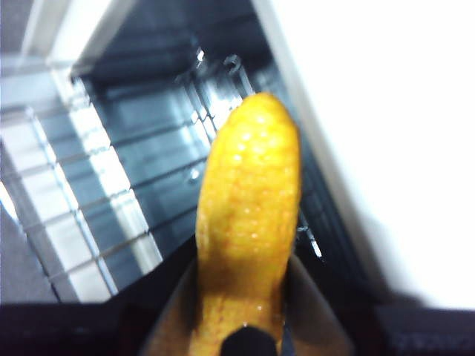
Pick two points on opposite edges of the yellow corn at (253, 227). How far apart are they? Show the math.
Real size ≈ 3.0 cm
Edge pixels: (197, 220), (294, 233)
Apparent size = √((294 - 197)² + (233 - 220)²) = 98 px
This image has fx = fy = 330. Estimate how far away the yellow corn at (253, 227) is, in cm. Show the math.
Depth = focal length · real size / apparent size = 330 · 3.0 / 98 = 10.1 cm
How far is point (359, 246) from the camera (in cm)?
9.1
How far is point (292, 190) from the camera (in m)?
0.10
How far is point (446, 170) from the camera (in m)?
0.08
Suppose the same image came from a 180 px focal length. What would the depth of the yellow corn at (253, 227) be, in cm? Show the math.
Depth = focal length · real size / apparent size = 180 · 3.0 / 98 = 5.5 cm
